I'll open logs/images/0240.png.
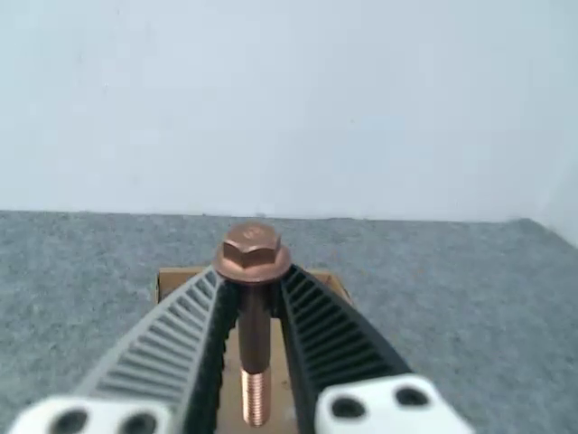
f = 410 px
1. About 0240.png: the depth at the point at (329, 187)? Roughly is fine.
61 cm
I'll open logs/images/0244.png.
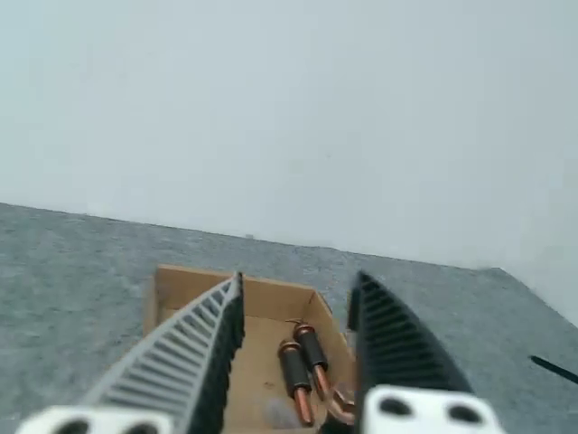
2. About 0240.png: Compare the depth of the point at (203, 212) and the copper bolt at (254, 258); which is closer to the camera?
the copper bolt at (254, 258)
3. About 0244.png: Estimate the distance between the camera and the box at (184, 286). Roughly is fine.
32 cm
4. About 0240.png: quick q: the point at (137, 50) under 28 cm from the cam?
no
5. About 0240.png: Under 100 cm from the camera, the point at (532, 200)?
yes
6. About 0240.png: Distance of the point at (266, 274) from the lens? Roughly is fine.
11 cm
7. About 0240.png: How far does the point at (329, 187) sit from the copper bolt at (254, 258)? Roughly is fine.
51 cm
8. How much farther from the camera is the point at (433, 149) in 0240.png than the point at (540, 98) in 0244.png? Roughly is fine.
8 cm
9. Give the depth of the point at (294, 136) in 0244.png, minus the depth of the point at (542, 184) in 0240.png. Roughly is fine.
-25 cm
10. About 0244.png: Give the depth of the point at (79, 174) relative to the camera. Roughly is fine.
41 cm
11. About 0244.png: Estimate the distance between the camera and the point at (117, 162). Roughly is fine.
41 cm
